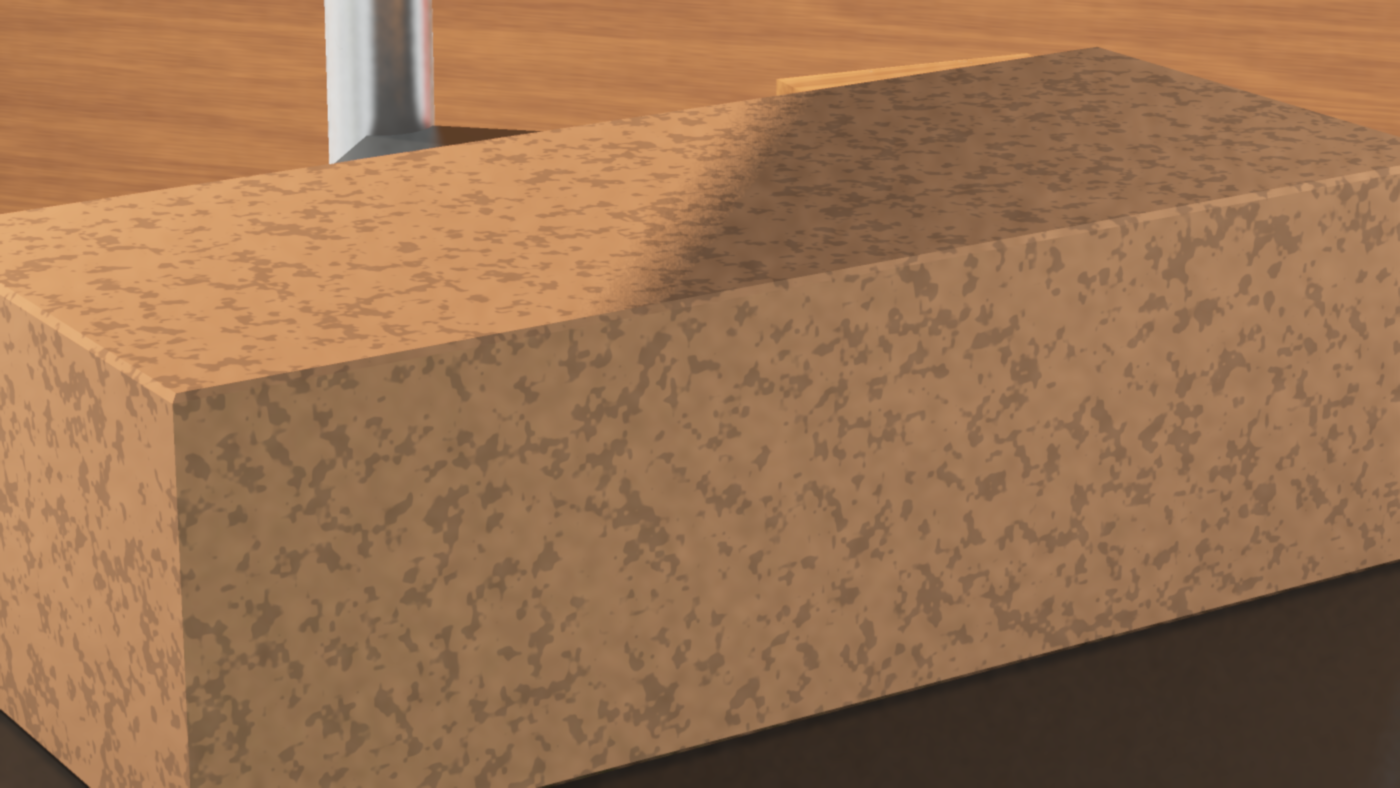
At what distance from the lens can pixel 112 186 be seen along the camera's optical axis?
12.783ft

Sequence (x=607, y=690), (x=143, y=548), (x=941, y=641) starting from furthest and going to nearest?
(x=941, y=641) → (x=607, y=690) → (x=143, y=548)

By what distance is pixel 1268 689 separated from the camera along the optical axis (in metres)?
0.431

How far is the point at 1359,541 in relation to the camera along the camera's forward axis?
466 millimetres

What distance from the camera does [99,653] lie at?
0.392 metres

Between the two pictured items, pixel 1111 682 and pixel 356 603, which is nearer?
pixel 356 603

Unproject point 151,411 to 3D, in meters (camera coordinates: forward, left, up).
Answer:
(0.367, 0.057, -0.002)

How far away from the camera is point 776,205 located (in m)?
0.433

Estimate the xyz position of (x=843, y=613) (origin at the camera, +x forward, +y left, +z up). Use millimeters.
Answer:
(420, -17, -26)

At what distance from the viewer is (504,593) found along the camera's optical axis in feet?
1.285

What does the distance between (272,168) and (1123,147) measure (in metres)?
3.417

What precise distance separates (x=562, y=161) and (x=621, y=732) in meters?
0.084

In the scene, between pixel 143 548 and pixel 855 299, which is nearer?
pixel 143 548

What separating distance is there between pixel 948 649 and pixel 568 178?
0.251 feet

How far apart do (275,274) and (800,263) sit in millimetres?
61

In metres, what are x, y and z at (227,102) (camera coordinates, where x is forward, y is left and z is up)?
(3.822, 0.514, 0.317)

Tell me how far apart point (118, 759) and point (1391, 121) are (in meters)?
3.161

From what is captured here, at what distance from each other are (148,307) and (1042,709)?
0.389 feet

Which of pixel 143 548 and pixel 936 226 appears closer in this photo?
pixel 143 548

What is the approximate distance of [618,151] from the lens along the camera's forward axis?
0.457 metres

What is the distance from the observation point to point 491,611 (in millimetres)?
391

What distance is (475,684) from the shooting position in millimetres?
393

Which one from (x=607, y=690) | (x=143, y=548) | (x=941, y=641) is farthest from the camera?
(x=941, y=641)
